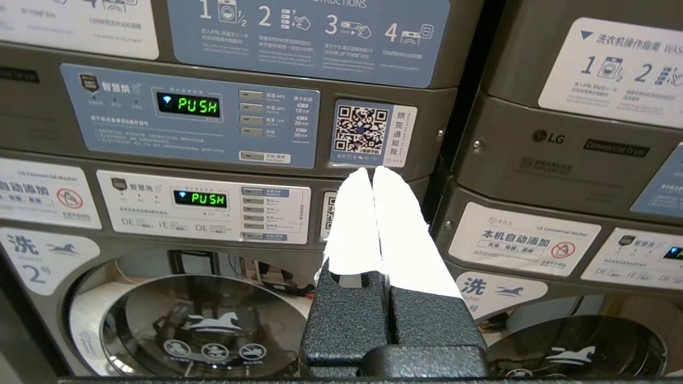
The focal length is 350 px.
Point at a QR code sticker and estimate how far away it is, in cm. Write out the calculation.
Position in the image: (362, 130)
Opposite edges: (333, 131), (409, 139)
Size in the image = sqrt((409 - 333)^2 + (139 - 131)^2) = 76 px
Real size: about 9.9 cm
Depth = focal length * real size / size in the image = 350 * 9.9 / 76 = 45.6 cm
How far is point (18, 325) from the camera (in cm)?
69.7
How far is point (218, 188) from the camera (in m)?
0.468
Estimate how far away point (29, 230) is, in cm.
51.0
